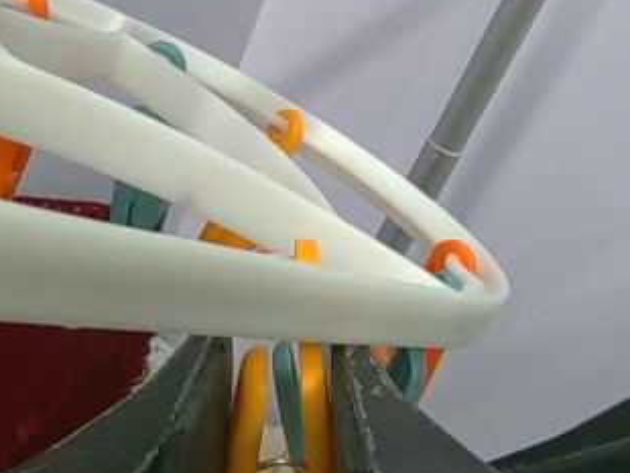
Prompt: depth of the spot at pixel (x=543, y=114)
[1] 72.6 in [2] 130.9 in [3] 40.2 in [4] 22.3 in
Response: [4]

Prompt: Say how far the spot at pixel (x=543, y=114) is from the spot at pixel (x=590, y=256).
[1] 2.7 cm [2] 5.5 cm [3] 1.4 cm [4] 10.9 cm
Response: [4]

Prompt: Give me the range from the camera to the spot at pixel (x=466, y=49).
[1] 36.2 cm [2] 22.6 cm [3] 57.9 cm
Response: [3]

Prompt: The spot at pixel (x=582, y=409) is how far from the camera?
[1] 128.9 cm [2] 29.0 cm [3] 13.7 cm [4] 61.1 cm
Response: [4]

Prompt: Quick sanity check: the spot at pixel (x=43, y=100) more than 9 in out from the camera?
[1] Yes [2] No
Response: [2]

